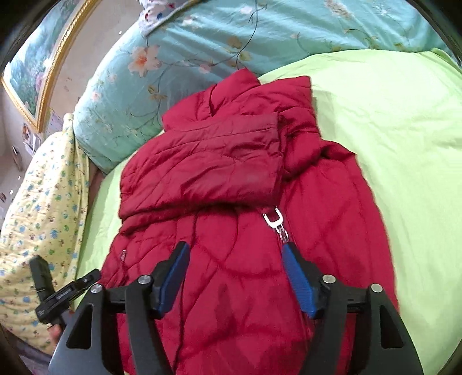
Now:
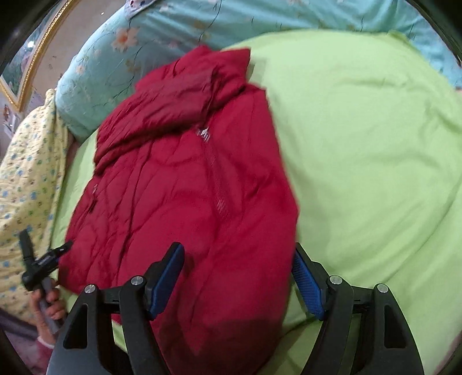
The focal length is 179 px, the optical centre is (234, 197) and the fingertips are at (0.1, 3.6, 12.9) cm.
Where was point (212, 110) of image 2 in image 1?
[283, 181]
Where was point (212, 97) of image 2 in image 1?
[282, 161]
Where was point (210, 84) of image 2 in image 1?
[278, 139]
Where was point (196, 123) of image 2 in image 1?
[265, 207]
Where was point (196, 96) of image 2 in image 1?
[258, 159]
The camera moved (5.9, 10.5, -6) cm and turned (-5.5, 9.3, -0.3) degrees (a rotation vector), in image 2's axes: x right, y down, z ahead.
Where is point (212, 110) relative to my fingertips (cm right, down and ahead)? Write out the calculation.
Match in image 1: (283, 181)
Lens distortion: too large to triangulate
Estimated depth ≈ 25.8 cm
Right of the camera ≈ -3.5 cm
Down from the camera ≈ -13.9 cm
From the fingertips = (right, down, depth) − fingertips = (-3.5, -13.9, 25.8) − (0.1, 3.6, 12.9) = (-3.6, -17.5, 12.9) cm
Between the fingers? no
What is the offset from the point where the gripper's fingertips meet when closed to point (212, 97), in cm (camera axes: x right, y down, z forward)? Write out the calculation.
Match in image 1: (282, 161)
Lens distortion: too large to triangulate
Estimated depth ≈ 25.7 cm
Right of the camera ≈ -3.6 cm
Down from the camera ≈ -16.4 cm
From the fingertips = (right, down, depth) − fingertips = (-3.6, -16.4, 25.7) − (0.1, 3.6, 12.9) = (-3.7, -20.0, 12.8) cm
Between the fingers? no
